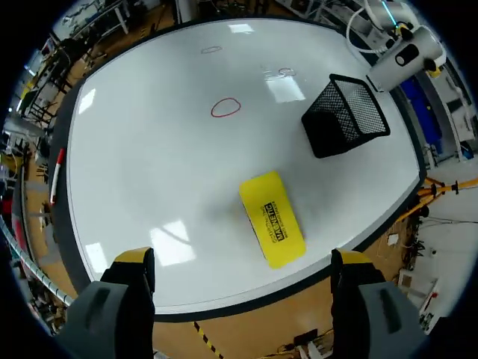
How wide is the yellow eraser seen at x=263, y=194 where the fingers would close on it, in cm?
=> Approximately 4.9 centimeters.
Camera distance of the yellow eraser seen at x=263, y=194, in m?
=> Approximately 0.174 meters.
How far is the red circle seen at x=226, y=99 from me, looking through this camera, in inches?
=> Approximately 8.4 inches.
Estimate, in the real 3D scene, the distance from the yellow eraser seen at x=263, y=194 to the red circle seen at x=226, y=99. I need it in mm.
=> Approximately 151 millimeters.
